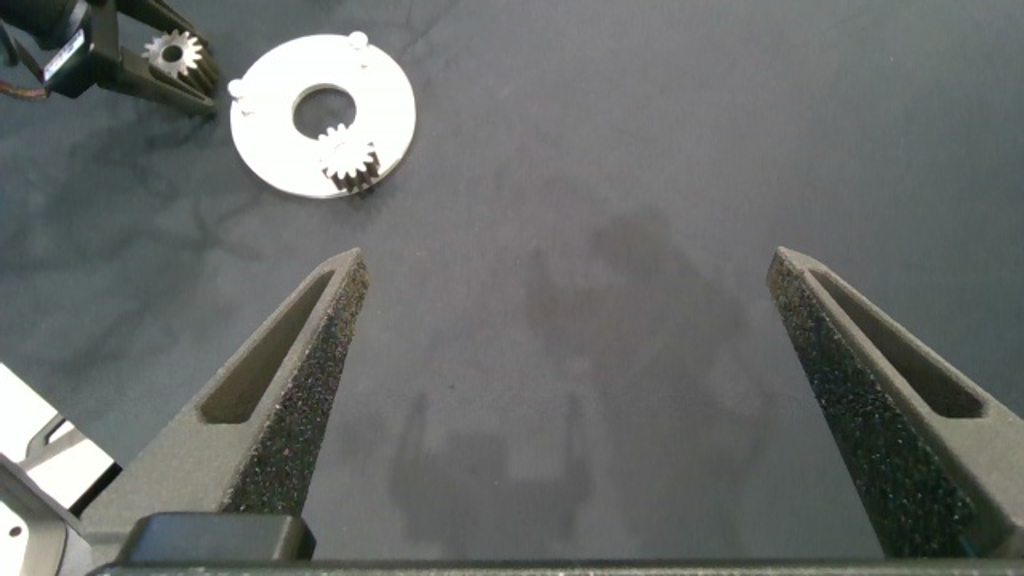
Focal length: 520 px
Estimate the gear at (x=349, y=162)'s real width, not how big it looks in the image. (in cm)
About 4.5cm.
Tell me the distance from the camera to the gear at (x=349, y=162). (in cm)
About 35.9cm.
